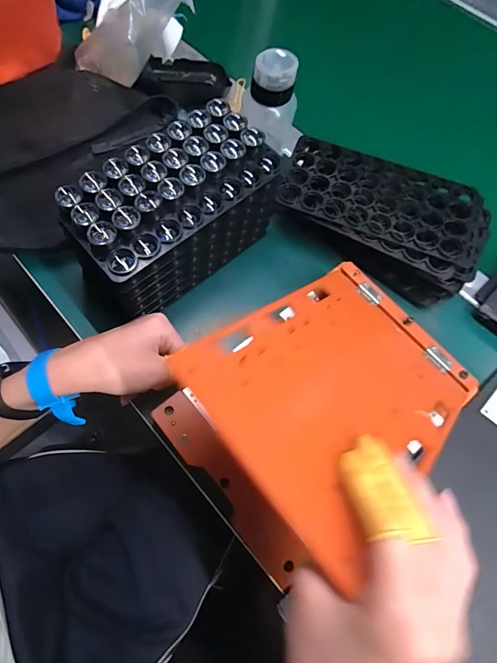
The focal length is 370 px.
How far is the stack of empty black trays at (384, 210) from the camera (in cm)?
40.6
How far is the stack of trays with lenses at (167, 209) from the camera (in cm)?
36.3
